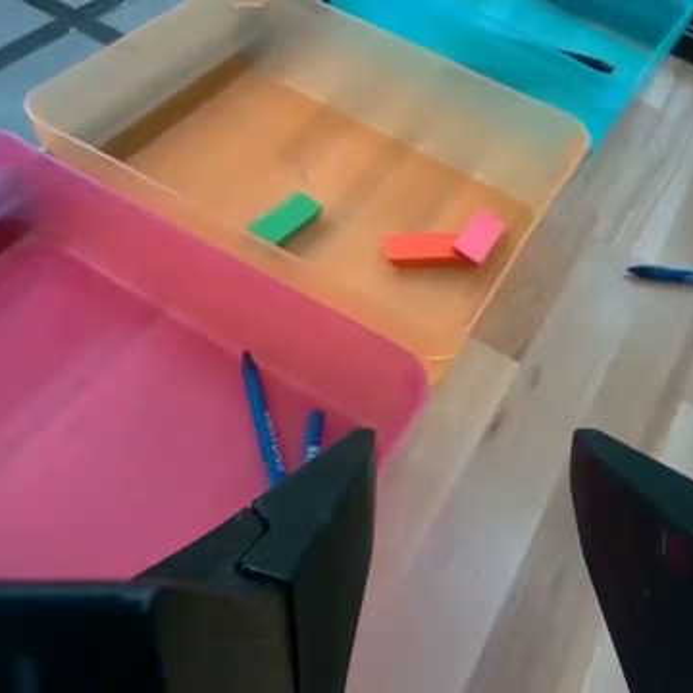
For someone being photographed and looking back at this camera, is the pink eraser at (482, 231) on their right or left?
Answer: Left.
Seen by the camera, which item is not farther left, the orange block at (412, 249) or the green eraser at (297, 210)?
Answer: The orange block.
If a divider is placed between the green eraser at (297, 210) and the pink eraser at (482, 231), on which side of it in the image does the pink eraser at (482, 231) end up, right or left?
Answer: Right.
